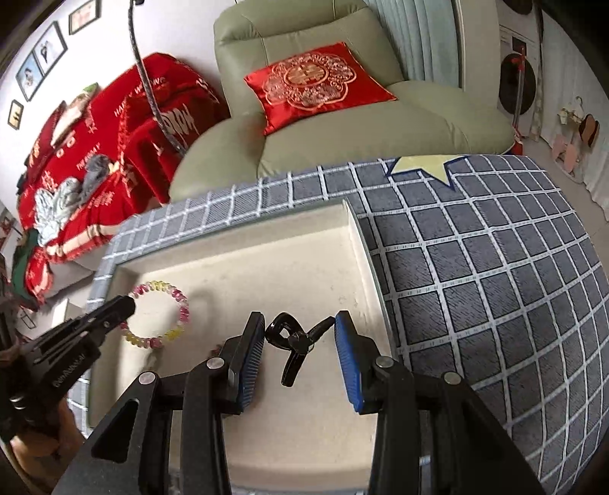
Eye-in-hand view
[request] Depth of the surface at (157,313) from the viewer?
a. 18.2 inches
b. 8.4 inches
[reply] b. 8.4 inches
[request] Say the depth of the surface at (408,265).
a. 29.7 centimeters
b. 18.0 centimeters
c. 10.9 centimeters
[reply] b. 18.0 centimeters
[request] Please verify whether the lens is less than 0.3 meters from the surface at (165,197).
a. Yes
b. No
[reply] b. No
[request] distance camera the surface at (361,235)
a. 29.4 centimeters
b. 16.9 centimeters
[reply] b. 16.9 centimeters
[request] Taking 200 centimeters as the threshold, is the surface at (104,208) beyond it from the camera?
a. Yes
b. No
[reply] b. No
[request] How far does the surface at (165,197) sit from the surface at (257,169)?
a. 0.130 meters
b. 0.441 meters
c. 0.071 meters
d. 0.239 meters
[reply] b. 0.441 meters
